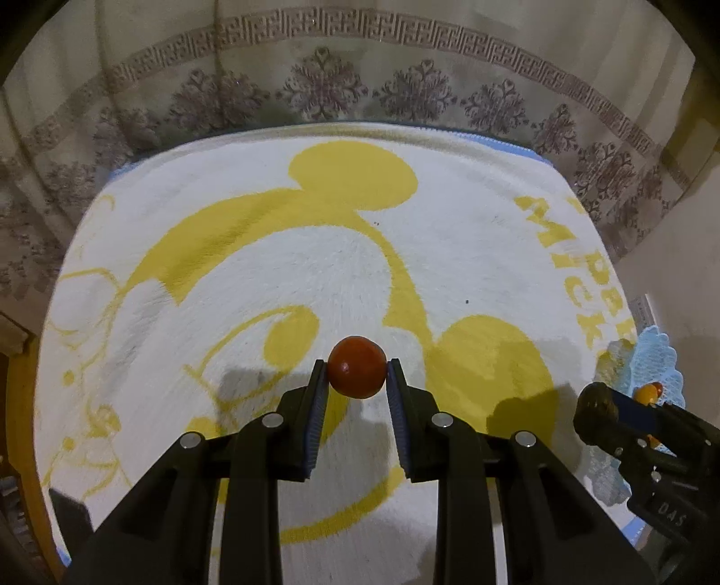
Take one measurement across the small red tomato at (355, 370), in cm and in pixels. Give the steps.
Real size: about 2.8 cm
Edges: (345, 396), (368, 339)
Size in the image = sqrt((368 - 345)^2 + (396 - 339)^2) = 61 px
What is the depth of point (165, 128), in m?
0.315
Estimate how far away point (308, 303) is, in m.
0.231
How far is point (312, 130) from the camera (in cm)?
33.0
